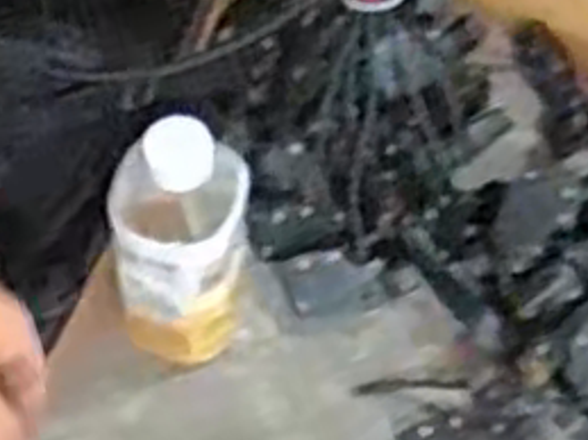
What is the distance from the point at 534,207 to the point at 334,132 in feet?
0.427

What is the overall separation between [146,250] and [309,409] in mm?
174

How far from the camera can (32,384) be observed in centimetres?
59.6

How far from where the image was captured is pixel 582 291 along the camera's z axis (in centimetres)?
76.6

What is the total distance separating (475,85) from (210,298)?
230mm

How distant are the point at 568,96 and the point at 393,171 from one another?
4.96 inches

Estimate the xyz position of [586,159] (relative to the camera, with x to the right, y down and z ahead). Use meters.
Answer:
(0.172, -0.035, 0.837)

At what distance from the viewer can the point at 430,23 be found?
883mm

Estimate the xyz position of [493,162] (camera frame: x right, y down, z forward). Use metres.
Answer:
(0.125, -0.036, 0.889)

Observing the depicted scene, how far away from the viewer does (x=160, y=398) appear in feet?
2.663

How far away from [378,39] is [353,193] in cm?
9.7

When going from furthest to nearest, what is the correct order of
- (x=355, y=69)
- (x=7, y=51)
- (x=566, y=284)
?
(x=355, y=69)
(x=566, y=284)
(x=7, y=51)

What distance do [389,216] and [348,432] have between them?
125mm

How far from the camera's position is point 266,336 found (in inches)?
32.75

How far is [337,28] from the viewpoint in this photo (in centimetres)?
84.1

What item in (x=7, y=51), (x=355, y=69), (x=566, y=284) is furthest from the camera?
(x=355, y=69)

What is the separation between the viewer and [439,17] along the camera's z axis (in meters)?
0.883

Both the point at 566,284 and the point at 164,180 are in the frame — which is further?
the point at 566,284

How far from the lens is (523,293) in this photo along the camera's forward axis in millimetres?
769

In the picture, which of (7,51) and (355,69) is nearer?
(7,51)

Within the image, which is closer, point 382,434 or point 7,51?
point 7,51

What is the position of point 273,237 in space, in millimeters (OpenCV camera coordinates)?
(-12, 10, 810)

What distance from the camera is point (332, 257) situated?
0.821 m
